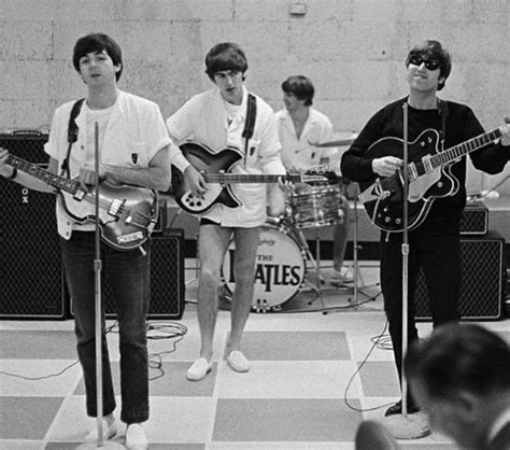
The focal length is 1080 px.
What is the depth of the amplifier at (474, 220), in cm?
638.7
